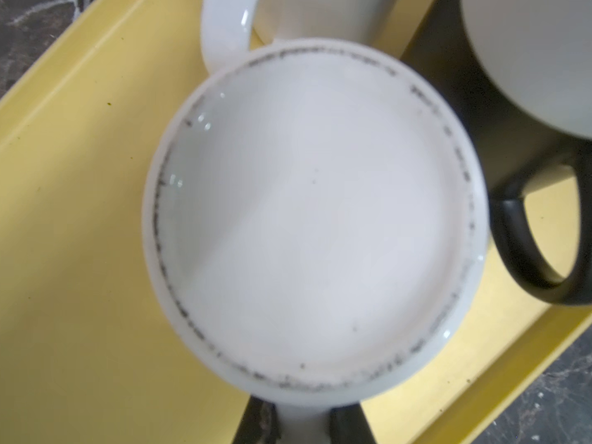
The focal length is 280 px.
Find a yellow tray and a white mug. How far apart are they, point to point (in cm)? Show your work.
Yellow tray: pixel (16, 273), depth ~ 15.4 cm
White mug: pixel (316, 217), depth ~ 6.3 cm
Gap across the image ~ 16.5 cm
Depth gap = 15.4 - 6.3 = 9.1 cm
Total distance = sqrt(gap across the image**2 + depth gap**2) = sqrt(16.5**2 + 9.1**2) = 18.8 cm
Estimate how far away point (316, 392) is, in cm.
5.6
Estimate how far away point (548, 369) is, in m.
0.132
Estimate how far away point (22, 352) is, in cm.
15.1
